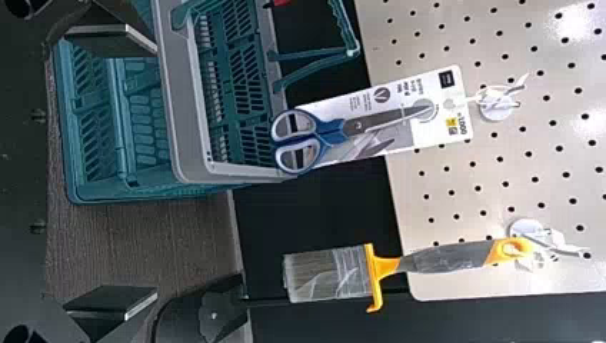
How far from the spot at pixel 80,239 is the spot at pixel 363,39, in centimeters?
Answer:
About 40.3 cm
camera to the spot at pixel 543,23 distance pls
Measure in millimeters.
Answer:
About 353 mm
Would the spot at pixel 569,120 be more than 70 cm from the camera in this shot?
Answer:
No
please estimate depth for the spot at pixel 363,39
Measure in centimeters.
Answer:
About 41.9 cm
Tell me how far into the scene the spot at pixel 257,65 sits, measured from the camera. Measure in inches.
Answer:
About 17.2 in
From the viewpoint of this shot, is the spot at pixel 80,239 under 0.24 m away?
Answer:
No
